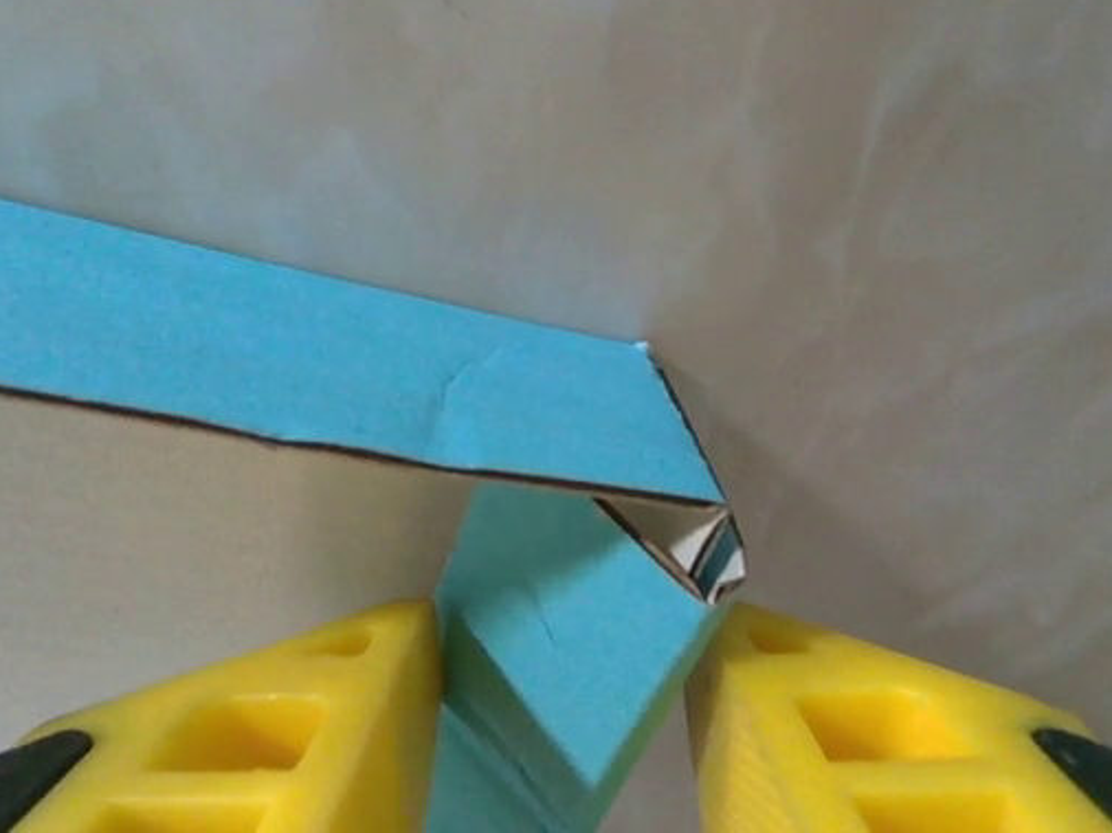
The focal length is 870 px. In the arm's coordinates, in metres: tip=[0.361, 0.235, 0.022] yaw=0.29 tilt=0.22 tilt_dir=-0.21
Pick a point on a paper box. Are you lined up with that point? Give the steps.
Paper box: at (594, 563)
Going straight down, the gripper lands at: (564, 641)
Offset right in the image ~ 0.001 m
Offset up in the image ~ 0.021 m
Image right, in the arm's axes = (cos(yaw), sin(yaw)) = (cos(0.29), sin(0.29)) = (0.958, 0.286)
Image up, in the arm's axes = (-sin(yaw), cos(yaw)) = (-0.286, 0.958)
Move = offset right * image right + offset up * image up = 0.001 * (0.958, 0.286) + 0.021 * (-0.286, 0.958) = (-0.005, 0.020) m
New position = tip + move = (0.361, 0.235) + (-0.005, 0.020) = (0.356, 0.255) m
Length of the move = sqrt((-0.005)**2 + 0.020**2) = 0.021 m
Lined up (within 0.02 m)? 0.021 >= 0.02, so no
